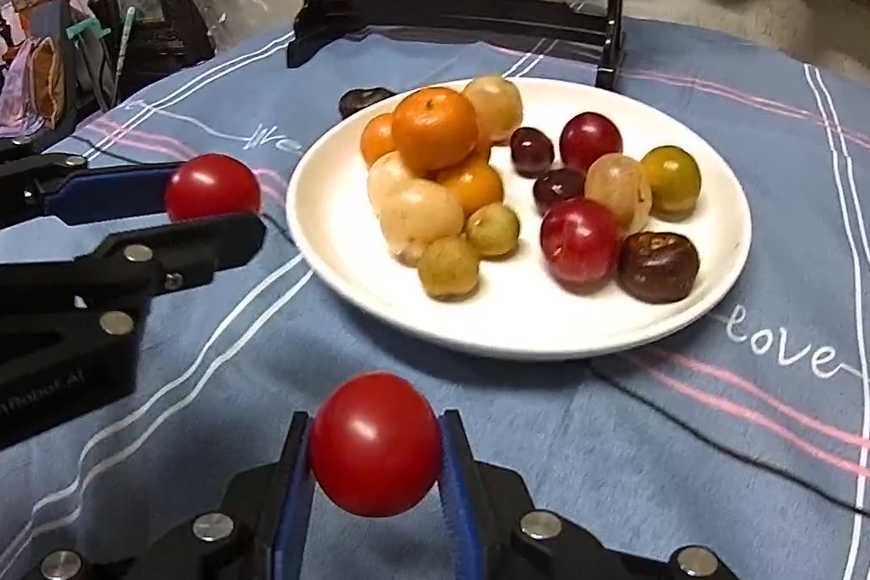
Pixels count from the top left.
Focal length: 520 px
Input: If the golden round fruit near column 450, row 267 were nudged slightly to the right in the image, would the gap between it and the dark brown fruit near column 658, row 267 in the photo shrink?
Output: yes
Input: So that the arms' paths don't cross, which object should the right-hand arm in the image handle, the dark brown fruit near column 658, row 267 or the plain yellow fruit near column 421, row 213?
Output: the dark brown fruit
